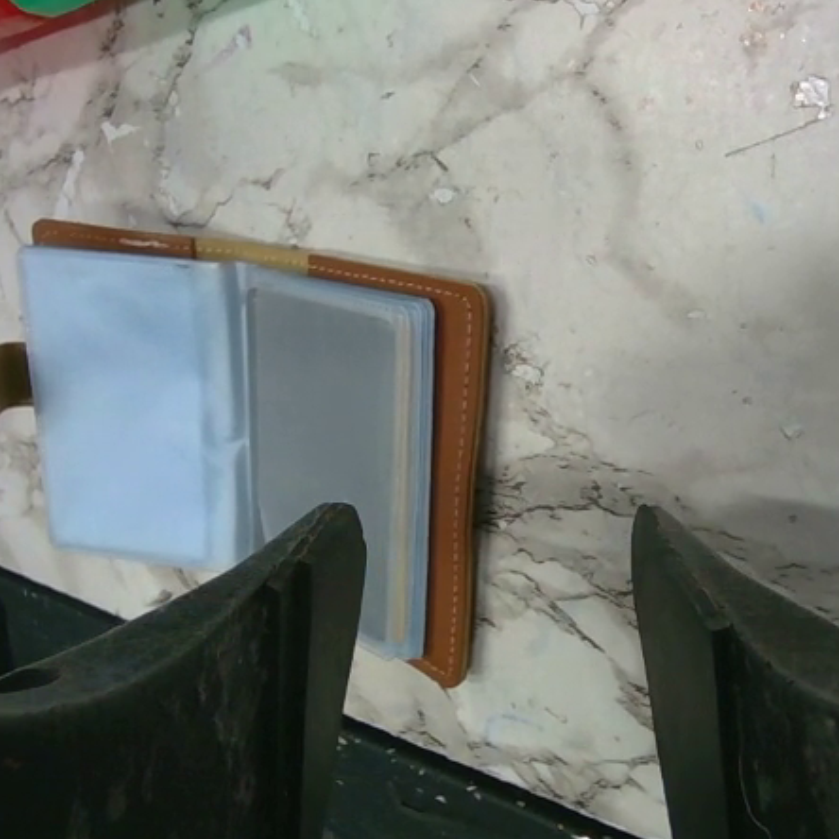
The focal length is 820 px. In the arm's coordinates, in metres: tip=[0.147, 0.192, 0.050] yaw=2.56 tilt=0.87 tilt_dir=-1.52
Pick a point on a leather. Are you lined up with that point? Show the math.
Leather: at (460, 297)
Spot straight below the gripper: (599, 477)
Offset right in the image ≈ -0.030 m
Offset up in the image ≈ 0.039 m
Image right, in the arm's axes = (cos(yaw), sin(yaw)) = (cos(2.56), sin(2.56)) = (-0.836, 0.549)
Image up, in the arm's axes = (-sin(yaw), cos(yaw)) = (-0.549, -0.836)
Move = offset right · image right + offset up · image up = -0.030 · (-0.836, 0.549) + 0.039 · (-0.549, -0.836) = (0.004, -0.049) m
Goal = tip + move = (0.147, 0.192) + (0.004, -0.049) = (0.151, 0.143) m
Distance to move = √(0.004² + (-0.049)²) = 0.049 m
Lined up (within 0.02 m)? 0.049 ≥ 0.02, so no
